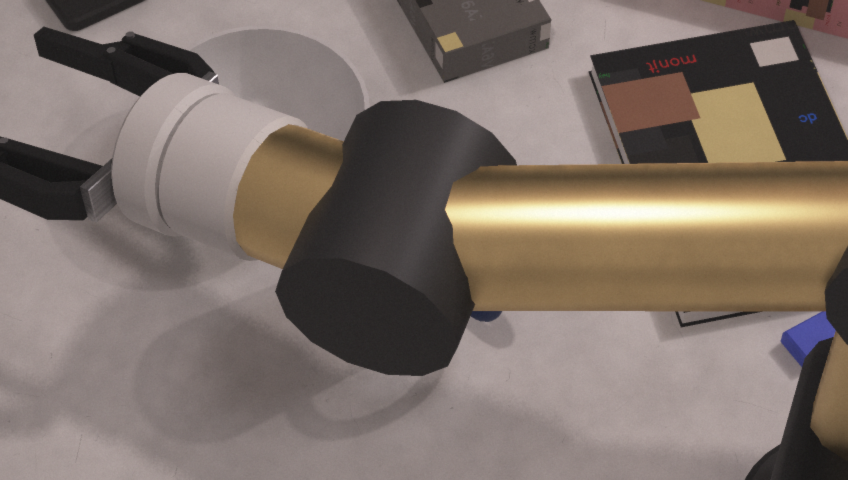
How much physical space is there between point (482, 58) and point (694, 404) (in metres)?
0.278

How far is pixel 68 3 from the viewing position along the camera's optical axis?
128.5 cm

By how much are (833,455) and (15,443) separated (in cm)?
46.1

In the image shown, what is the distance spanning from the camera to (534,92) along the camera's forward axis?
1.257m

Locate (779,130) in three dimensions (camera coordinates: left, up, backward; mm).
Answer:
(-222, 68, -1218)

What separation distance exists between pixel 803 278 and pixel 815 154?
1.339ft

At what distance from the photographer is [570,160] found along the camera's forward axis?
1.225 meters

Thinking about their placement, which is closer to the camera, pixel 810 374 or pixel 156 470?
pixel 810 374

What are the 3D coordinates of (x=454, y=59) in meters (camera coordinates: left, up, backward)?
(-0.020, 0.115, -1.246)

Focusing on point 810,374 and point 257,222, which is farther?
point 810,374

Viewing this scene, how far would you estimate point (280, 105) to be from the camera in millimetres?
1240

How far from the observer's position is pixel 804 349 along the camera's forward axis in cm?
112.9

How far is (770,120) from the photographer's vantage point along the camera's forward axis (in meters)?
1.223

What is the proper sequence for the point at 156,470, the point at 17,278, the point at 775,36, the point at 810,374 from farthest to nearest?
the point at 775,36 > the point at 17,278 > the point at 156,470 > the point at 810,374

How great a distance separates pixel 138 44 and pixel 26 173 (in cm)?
10.7

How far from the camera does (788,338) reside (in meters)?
1.135

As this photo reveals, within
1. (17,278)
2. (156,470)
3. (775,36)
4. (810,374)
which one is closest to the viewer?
(810,374)

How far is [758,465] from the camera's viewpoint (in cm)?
106.1

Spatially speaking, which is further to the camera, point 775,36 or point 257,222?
point 775,36

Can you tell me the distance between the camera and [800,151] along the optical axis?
47.58 inches

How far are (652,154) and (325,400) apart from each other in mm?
260

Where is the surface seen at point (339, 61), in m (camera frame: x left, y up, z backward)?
(0.052, 0.111, -1.209)

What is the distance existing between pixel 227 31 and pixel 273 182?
1.202 feet
